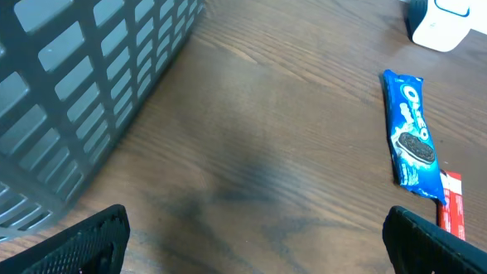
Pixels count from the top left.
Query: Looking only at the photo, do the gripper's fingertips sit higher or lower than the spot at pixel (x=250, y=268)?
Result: higher
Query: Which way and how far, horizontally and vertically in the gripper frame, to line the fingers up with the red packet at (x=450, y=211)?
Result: right: 23.4 centimetres and down: 16.0 centimetres
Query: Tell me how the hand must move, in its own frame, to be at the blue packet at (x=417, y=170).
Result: right: 19.6 centimetres, down: 11.7 centimetres and forward: 19.5 centimetres
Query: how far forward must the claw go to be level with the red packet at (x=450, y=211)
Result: 17.1 centimetres
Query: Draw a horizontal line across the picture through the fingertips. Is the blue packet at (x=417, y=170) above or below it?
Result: above
